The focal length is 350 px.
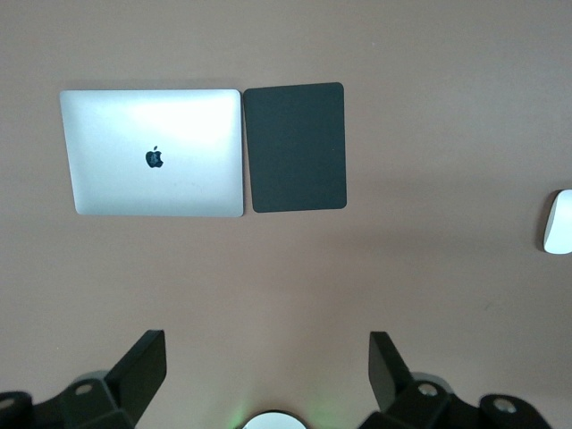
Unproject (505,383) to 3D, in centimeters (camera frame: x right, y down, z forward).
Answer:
(42.4, 32.4, 67.2)

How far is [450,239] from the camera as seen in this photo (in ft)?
2.004

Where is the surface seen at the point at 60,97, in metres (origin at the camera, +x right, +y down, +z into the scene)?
(-0.384, -0.203, 0.577)

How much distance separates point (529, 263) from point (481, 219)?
0.125m

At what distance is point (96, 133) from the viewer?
58.6 cm

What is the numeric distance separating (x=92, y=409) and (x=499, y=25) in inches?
26.59

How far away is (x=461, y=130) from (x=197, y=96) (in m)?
0.436

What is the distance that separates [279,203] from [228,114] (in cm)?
17.0

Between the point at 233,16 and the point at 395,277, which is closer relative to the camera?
the point at 233,16

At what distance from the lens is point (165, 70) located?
0.562 m

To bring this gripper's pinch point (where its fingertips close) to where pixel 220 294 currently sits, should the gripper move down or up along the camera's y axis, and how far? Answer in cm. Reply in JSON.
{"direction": "down", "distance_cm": 8.1}

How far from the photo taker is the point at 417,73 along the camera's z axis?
55.0 centimetres

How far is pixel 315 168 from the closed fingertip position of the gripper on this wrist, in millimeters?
454

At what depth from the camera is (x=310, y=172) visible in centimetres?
59.1

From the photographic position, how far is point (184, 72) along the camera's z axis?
56.2 centimetres

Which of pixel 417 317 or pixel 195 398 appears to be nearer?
pixel 417 317

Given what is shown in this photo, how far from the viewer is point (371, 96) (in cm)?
56.0

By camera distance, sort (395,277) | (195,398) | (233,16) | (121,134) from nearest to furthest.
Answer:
(233,16)
(121,134)
(395,277)
(195,398)

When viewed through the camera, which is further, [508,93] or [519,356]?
[519,356]

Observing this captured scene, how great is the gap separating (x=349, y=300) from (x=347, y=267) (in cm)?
6.6

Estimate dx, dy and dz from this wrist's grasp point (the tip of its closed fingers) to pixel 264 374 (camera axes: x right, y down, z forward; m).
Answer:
(-0.037, 0.250, 0.523)

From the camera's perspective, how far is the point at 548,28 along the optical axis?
0.529 metres

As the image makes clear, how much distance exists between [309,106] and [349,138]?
84 millimetres

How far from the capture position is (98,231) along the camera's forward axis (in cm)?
63.0

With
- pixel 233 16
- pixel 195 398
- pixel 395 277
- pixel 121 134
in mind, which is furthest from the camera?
pixel 195 398

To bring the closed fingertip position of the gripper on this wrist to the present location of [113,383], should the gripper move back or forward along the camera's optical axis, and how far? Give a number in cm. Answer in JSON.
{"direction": "back", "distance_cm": 5.1}

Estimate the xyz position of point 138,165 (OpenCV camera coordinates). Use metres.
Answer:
(-0.259, -0.091, 0.596)
